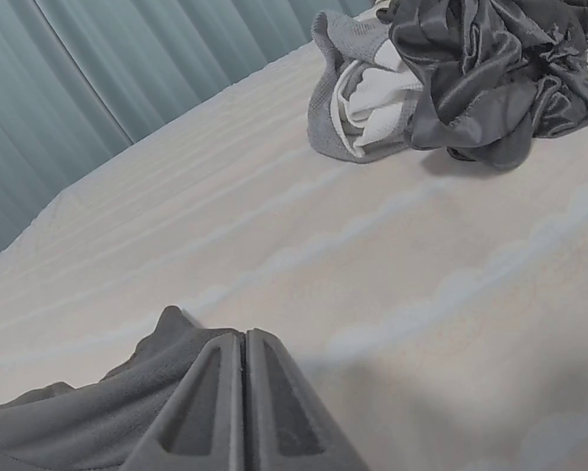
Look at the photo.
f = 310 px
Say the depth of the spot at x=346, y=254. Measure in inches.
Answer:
It's 7.7 inches away.
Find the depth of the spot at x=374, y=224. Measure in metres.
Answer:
It's roughly 0.202 metres from the lens.
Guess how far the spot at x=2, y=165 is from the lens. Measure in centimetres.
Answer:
Somewhere near 131.3 centimetres.
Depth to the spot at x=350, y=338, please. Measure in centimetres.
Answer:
Depth: 15.4 centimetres.
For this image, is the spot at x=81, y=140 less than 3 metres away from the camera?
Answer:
yes
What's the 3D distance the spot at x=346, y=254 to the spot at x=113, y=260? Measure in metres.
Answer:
Estimated: 0.291 metres.
